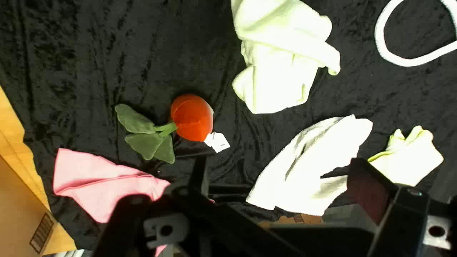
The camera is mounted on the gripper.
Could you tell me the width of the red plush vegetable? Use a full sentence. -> The span of the red plush vegetable from edge to edge is 7.3 centimetres.
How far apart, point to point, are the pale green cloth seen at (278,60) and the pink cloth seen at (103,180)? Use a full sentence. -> The segment joining the pale green cloth seen at (278,60) and the pink cloth seen at (103,180) has a length of 42.0 centimetres.
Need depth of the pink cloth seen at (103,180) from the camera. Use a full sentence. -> The distance between the camera and the pink cloth seen at (103,180) comes out to 54.3 centimetres.
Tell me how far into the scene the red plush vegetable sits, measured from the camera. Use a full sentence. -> The z-distance from the camera to the red plush vegetable is 43.4 centimetres.
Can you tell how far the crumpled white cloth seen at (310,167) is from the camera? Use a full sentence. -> Measured from the camera, the crumpled white cloth seen at (310,167) is 58.3 centimetres away.
